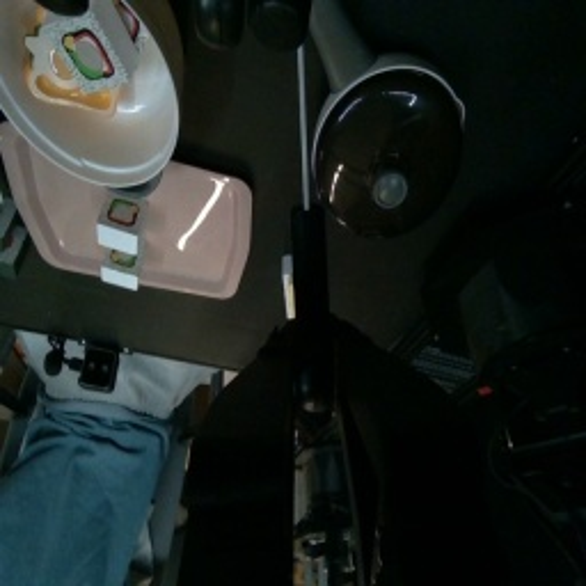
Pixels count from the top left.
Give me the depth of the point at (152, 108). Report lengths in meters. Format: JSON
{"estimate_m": 0.267}

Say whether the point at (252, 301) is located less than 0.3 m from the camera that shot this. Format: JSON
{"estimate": false}

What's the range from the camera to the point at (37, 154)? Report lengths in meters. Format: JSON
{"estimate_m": 0.316}

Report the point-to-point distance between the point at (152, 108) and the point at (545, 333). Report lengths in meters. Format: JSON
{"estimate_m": 0.397}

